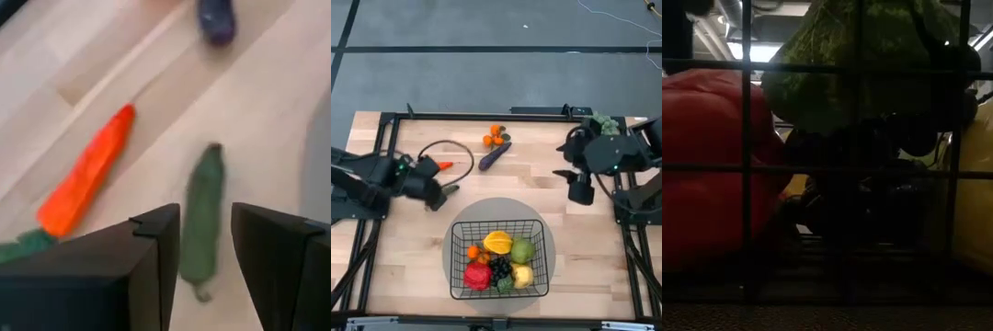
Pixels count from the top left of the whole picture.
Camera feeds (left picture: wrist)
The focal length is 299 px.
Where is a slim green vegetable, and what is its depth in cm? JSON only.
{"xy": [201, 221], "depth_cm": 25.3}
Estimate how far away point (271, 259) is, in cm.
7.7
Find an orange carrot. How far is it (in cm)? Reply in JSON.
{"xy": [86, 175], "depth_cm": 26.9}
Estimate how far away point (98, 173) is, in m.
0.27
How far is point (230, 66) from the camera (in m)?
0.30
